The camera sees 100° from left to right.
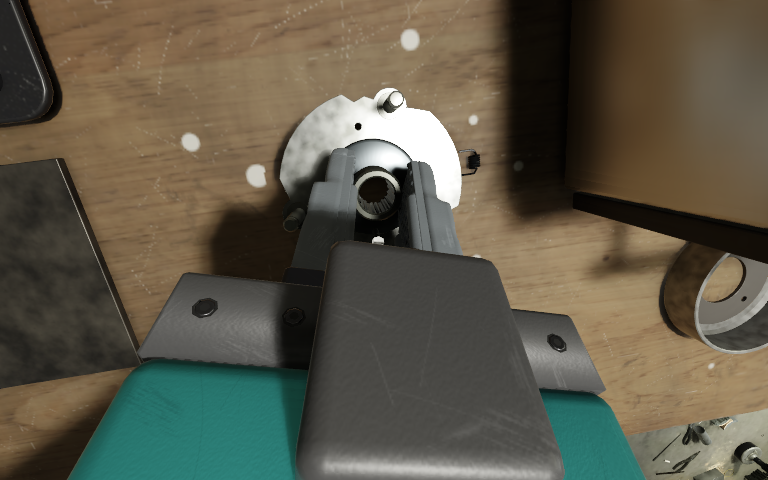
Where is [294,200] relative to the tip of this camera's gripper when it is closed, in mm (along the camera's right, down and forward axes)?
(-46, 8, 19)

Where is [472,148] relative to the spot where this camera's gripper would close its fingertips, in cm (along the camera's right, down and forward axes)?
(6.8, -3.8, 8.0)

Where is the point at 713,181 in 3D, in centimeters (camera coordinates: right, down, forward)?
(13.7, -2.4, 13.4)

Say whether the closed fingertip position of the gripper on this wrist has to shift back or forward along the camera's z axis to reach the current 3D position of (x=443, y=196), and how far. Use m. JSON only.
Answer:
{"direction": "forward", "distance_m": 0.026}

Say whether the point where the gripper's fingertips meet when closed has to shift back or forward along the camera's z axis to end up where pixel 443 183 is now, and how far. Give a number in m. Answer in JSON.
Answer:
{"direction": "forward", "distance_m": 0.024}

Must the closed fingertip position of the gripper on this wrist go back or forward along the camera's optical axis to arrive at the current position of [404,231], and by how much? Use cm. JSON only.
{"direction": "back", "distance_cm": 1.9}

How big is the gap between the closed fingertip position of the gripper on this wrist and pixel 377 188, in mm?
83

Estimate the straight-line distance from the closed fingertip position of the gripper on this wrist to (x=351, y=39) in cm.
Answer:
11.6

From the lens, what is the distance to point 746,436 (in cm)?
165.4

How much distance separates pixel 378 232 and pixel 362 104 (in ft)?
0.217

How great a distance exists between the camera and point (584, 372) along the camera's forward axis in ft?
0.235

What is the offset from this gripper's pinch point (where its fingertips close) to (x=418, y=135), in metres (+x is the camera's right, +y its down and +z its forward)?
(0.021, -0.027, 0.015)

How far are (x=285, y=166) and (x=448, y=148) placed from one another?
0.287 feet

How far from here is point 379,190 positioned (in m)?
0.238

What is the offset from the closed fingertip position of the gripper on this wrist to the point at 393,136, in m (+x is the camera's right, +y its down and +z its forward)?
(0.008, -0.026, 0.014)

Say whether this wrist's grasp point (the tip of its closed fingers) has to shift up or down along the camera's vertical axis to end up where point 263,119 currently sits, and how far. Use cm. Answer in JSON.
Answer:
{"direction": "up", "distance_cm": 5.2}

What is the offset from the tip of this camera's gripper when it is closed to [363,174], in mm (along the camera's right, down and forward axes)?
(-7, -1, -8)

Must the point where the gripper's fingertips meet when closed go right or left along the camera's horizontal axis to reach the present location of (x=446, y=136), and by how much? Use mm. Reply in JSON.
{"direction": "right", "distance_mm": 36}

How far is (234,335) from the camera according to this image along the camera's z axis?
0.063 meters

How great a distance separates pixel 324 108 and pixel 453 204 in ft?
0.283
